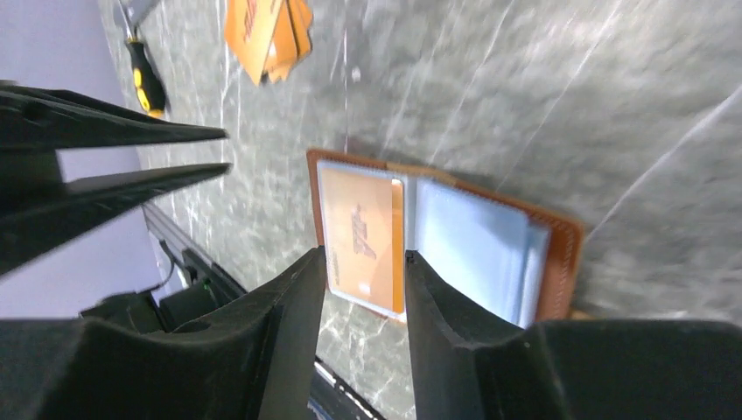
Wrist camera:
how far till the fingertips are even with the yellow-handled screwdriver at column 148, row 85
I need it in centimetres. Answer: approximately 28.6 cm
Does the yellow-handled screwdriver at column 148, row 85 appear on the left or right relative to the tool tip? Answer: left
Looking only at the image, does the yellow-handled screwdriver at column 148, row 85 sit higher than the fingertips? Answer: yes
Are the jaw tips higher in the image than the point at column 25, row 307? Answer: yes
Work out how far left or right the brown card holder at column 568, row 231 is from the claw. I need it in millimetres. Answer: right 76 mm
